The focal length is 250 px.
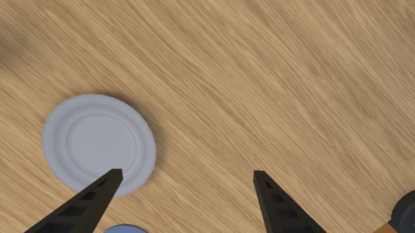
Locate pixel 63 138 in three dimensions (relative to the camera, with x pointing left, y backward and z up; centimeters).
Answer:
(18.8, -32.7, -2.9)

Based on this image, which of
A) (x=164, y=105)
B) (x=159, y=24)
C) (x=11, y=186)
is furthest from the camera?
(x=11, y=186)

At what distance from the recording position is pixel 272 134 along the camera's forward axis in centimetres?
33.6

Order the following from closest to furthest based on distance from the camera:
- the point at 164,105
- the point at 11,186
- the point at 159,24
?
the point at 159,24, the point at 164,105, the point at 11,186

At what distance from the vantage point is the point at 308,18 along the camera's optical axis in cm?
29.5

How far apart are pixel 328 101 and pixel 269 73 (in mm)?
86

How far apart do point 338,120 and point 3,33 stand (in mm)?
430

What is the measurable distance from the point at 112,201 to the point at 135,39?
23.0 cm

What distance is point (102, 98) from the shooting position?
30.6 cm

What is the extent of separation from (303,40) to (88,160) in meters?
0.319

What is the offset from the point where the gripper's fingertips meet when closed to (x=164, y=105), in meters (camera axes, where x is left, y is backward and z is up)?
(0.047, -0.210, 0.041)

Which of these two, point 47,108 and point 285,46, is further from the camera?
point 47,108

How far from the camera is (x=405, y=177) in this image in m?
0.355

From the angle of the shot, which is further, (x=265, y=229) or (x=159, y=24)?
(x=265, y=229)

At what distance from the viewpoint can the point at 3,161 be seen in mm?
346

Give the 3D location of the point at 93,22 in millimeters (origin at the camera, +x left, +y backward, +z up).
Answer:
(134, -296, 111)

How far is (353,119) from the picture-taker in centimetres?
33.0

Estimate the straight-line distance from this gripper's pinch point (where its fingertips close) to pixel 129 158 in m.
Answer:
0.248

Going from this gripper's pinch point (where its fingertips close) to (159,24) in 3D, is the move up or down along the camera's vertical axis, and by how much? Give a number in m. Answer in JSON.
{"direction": "up", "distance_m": 0.136}

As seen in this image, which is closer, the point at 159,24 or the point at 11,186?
the point at 159,24

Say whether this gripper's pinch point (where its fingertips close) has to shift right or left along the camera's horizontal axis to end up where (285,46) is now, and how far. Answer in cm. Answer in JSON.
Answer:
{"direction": "right", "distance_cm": 10.4}

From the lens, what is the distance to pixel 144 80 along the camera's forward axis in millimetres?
315

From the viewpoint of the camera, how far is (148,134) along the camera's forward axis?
32.0 cm

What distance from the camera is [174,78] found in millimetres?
315

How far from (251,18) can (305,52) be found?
78 mm

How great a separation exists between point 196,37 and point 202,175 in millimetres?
186

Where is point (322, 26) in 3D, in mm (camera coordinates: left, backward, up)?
(-137, -298, 107)
